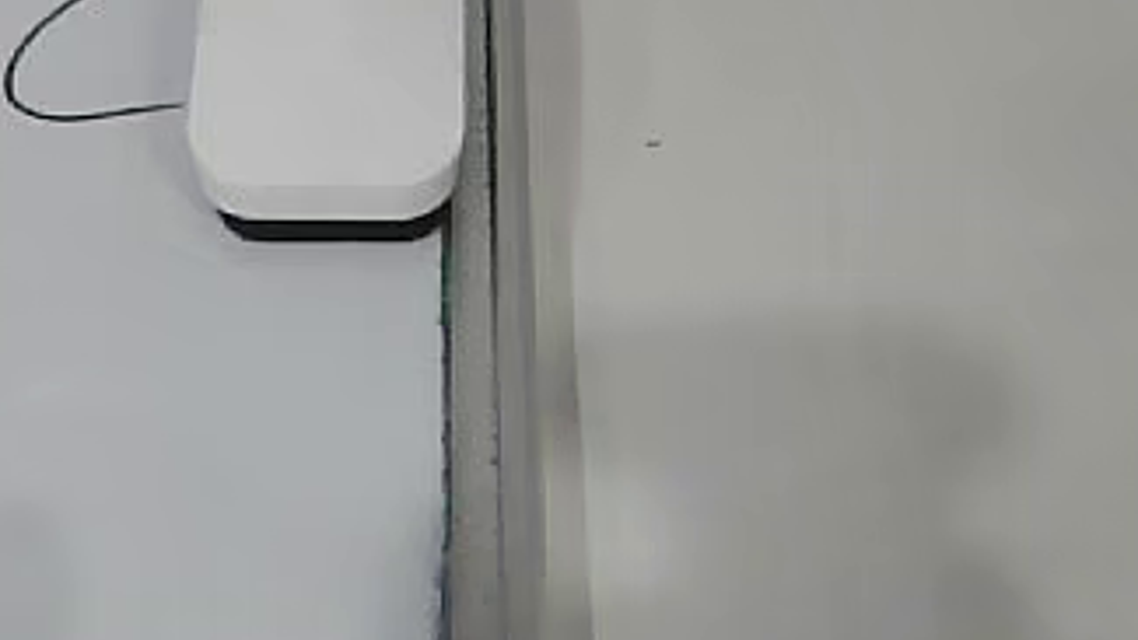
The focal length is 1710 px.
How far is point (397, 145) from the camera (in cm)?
37.5
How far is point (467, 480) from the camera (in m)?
0.357
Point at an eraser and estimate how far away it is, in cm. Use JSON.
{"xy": [330, 15], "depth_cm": 39.6}
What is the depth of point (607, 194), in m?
0.408
